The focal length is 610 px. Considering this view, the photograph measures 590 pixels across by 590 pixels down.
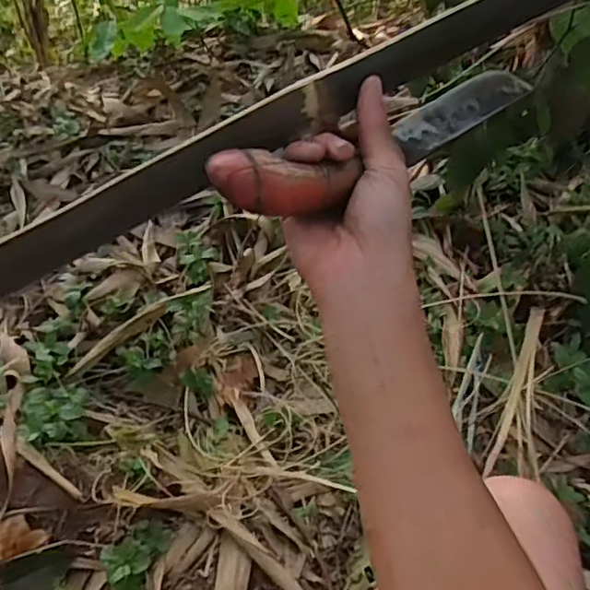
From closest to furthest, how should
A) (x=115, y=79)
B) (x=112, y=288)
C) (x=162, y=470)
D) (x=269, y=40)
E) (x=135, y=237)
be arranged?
(x=162, y=470), (x=112, y=288), (x=135, y=237), (x=115, y=79), (x=269, y=40)

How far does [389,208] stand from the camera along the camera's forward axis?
0.346 m

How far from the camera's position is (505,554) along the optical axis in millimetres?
342

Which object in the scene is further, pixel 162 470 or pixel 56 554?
pixel 162 470

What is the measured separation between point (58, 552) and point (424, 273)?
0.687 metres

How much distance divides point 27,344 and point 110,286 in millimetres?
160

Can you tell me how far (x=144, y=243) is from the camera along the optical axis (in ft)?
3.647

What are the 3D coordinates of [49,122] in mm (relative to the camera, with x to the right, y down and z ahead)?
(-524, -368, 1293)

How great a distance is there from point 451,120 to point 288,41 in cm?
114.3

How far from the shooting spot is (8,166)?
1199 mm

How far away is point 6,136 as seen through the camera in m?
1.247

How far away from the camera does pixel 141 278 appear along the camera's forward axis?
3.358 ft

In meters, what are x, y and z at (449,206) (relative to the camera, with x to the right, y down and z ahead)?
(0.295, -0.168, 1.160)

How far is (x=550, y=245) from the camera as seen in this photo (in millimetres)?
1115

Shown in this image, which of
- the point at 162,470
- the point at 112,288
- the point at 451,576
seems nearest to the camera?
the point at 451,576

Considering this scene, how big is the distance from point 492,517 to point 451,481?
35 mm

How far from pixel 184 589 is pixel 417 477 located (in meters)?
0.491

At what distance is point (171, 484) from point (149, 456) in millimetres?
52

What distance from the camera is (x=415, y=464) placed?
33.7 centimetres

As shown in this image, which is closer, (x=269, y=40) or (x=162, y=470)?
(x=162, y=470)

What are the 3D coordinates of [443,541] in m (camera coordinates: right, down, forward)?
(0.081, 0.134, 0.330)

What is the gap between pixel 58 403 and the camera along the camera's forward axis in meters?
0.796

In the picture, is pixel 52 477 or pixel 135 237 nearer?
pixel 52 477
